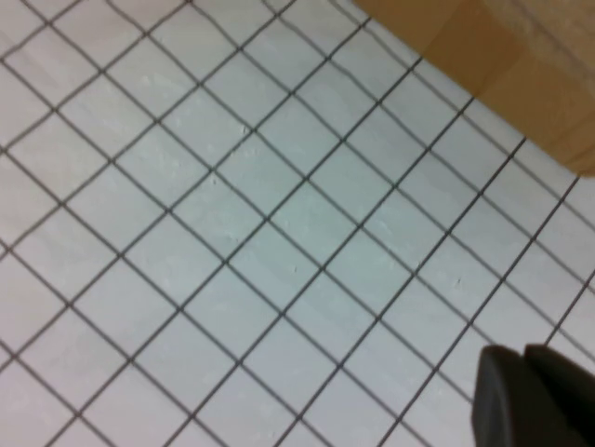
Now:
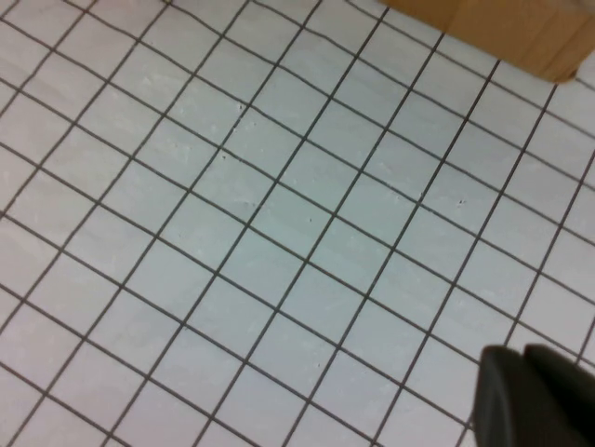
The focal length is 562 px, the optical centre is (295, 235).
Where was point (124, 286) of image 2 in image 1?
[71, 304]
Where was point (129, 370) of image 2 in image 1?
[58, 401]
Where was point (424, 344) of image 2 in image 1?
[392, 431]
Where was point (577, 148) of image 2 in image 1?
[588, 248]
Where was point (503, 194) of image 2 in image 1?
[504, 281]
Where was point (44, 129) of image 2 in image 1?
[19, 109]
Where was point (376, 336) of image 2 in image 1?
[342, 414]
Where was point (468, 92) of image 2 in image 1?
[487, 165]
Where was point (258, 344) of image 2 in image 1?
[211, 398]
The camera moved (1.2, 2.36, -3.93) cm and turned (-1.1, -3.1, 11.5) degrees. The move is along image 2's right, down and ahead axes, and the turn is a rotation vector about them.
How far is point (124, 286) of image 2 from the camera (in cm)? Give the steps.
In image 1: (71, 304)
Lens distortion: small
Corrected for the turn = (71, 304) rotated by (1.1, 3.1, -11.5) degrees = (123, 331)
Parallax in y = 331 - 286 = 45 px
Pixels from centre = 331 - 235 = 96 px
Depth = (focal length · move down - pixels from centre · move ahead) / parallax = (562 · 2.36 - 96 · (-3.93)) / 45 = (1326.32 - (-377.28)) / 45 = 1703.6 / 45 = 37.9 cm
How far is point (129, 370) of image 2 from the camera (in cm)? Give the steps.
In image 1: (58, 401)
Lens distortion: small
Corrected for the turn = (58, 401) rotated by (1.1, 3.1, -11.5) degrees = (130, 426)
Parallax in y = 426 - 370 = 56 px
Pixels from centre = 426 - 235 = 191 px
Depth = (focal length · move down - pixels from centre · move ahead) / parallax = (562 · 2.36 - 191 · (-3.93)) / 56 = (1326.32 - (-750.63)) / 56 = 2076.95 / 56 = 37.1 cm
